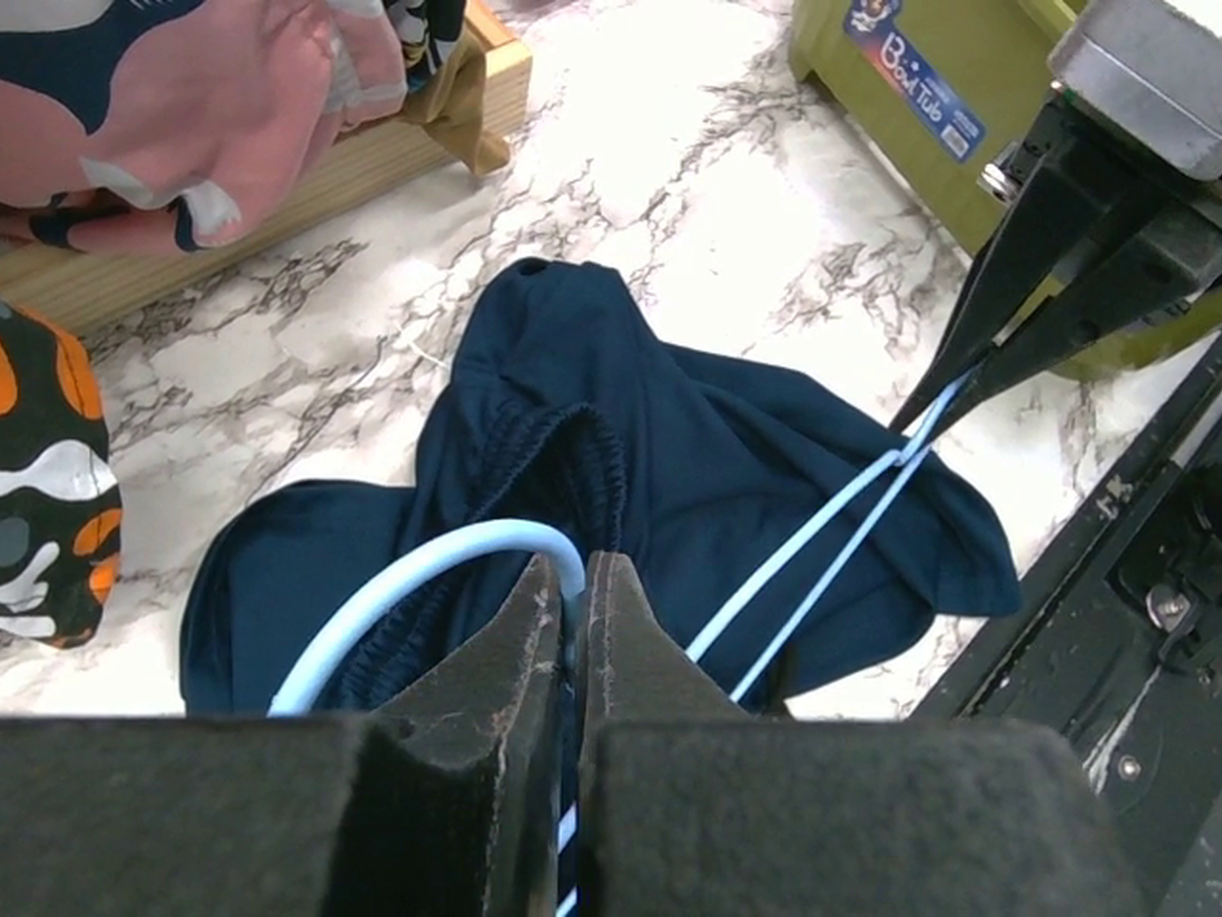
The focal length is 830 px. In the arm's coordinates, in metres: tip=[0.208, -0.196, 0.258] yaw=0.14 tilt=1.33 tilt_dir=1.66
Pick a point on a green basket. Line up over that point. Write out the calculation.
Green basket: at (984, 39)
Going straight down, the gripper lands at: (489, 748)
Gap right in the picture ≈ 0.229 m
Gap up in the picture ≈ 0.345 m
Picture right, in the arm's axes = (cos(yaw), sin(yaw)) = (cos(0.14), sin(0.14)) = (0.990, 0.140)
Picture up, in the arm's axes = (-sin(yaw), cos(yaw)) = (-0.140, 0.990)
Move = gap right · picture right + gap up · picture up = 0.229 · (0.990, 0.140) + 0.345 · (-0.140, 0.990) = (0.178, 0.374) m
Target = tip + move = (0.208, -0.196) + (0.178, 0.374) = (0.386, 0.178) m
Distance to move = √(0.178² + 0.374²) = 0.414 m
Lined up before the move (within 0.02 m)? 0.414 ≥ 0.02, so no
